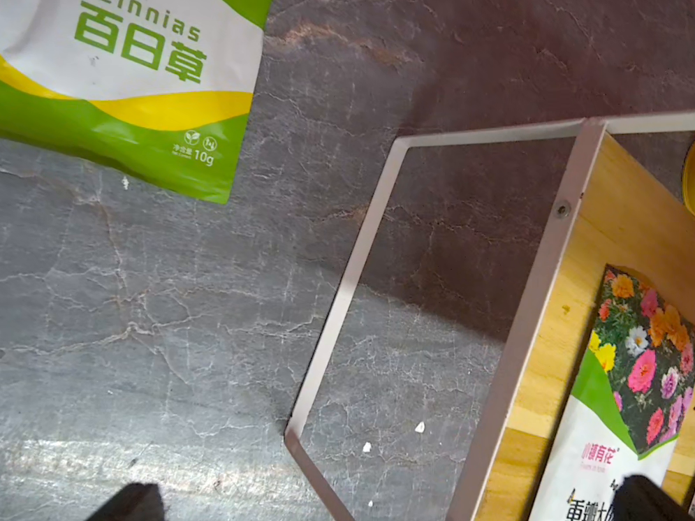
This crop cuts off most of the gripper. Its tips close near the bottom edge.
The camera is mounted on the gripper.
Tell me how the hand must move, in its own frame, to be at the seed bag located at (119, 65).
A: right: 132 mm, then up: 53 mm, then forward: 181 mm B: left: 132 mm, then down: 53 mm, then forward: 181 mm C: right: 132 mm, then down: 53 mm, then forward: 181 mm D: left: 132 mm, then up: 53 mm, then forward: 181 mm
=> D
